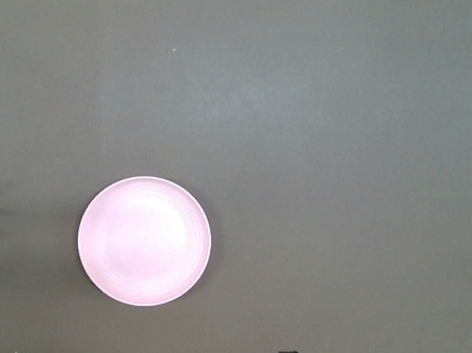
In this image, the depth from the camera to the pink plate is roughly 0.65 m.
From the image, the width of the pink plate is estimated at 0.20 m.
